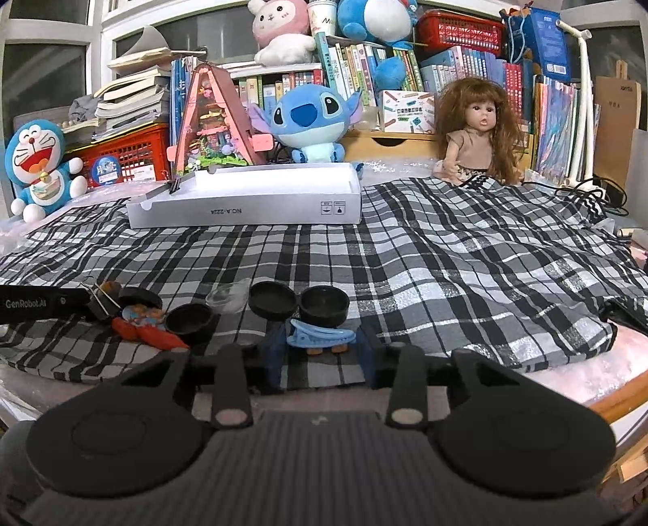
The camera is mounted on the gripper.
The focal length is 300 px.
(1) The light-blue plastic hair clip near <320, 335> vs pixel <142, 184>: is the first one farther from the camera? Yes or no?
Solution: No.
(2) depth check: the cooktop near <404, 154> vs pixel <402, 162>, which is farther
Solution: Can't see any cooktop.
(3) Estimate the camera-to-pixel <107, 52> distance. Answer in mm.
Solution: 637 millimetres.
